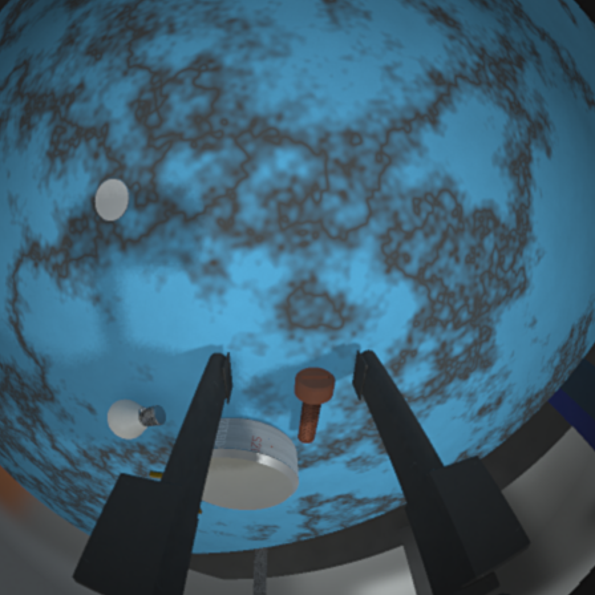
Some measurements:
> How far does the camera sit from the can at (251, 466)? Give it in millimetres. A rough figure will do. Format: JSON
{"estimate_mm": 134}
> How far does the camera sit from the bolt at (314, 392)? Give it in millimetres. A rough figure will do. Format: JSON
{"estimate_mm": 132}
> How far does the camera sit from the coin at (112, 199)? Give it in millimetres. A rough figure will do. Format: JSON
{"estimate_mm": 108}
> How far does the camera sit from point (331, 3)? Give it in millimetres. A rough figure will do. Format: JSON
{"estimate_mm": 81}
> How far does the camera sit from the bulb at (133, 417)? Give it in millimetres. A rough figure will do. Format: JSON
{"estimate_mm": 134}
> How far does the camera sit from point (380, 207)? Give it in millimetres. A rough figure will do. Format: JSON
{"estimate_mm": 125}
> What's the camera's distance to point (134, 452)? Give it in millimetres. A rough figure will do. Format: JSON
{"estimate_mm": 174}
